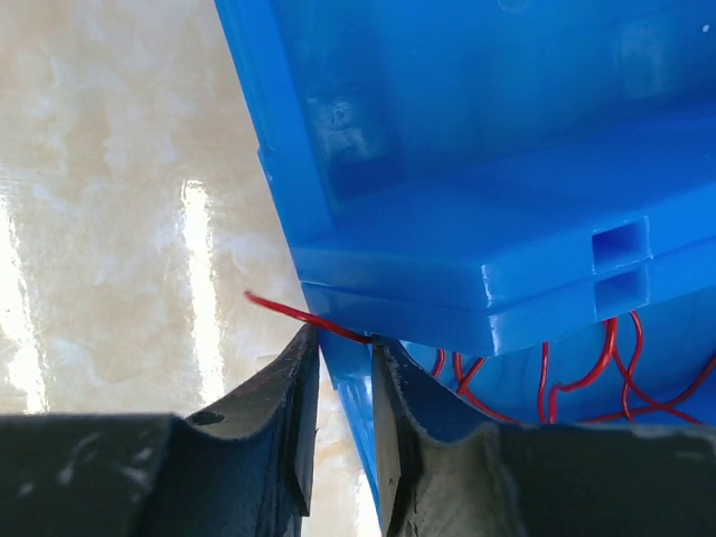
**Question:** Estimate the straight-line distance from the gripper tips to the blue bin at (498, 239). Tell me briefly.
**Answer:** Measured at the fingertips, my distance to the blue bin at (498, 239) is 7.1 centimetres.

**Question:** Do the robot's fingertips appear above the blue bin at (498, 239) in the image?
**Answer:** No.

